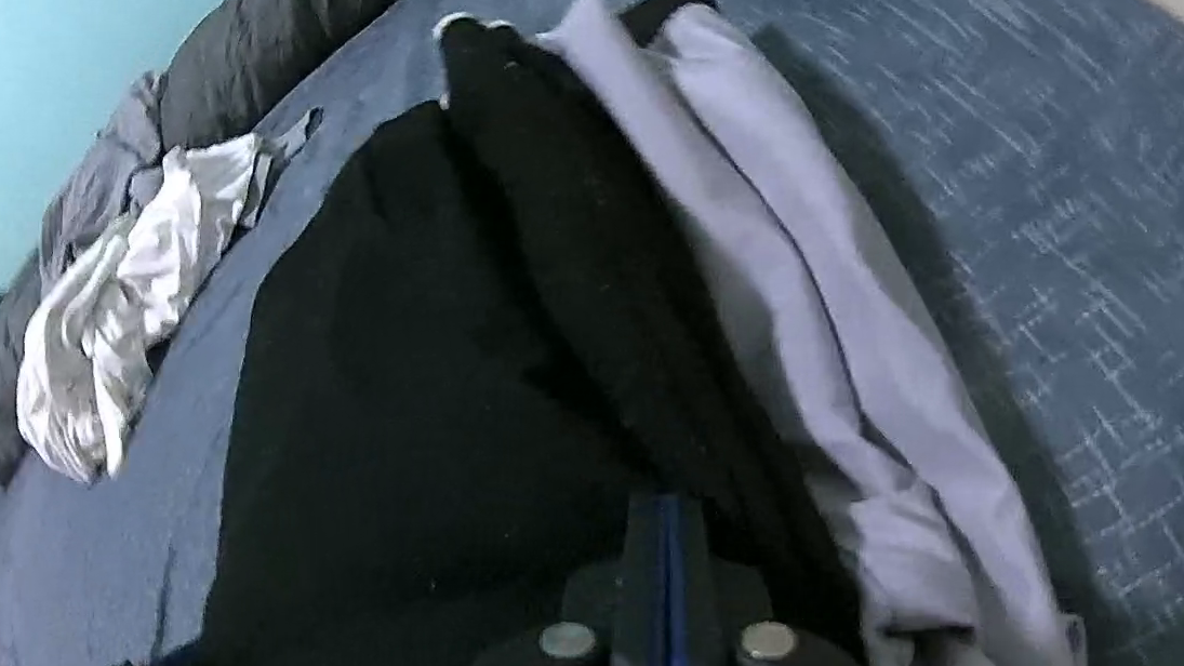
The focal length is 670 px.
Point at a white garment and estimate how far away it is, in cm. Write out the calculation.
Position in the image: (836, 343)
Opposite edges: (768, 412), (934, 325)
Apparent size = √((934 − 768)² + (412 − 325)²) = 187 px
Real size ≈ 3.8 cm
Distance from the camera = focal length × real size / apparent size = 670 × 3.8 / 187 = 13.6 cm
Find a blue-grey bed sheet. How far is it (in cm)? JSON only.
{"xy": [1160, 176], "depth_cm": 12.8}
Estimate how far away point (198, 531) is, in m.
0.375
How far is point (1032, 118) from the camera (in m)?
0.158
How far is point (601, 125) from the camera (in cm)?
17.8
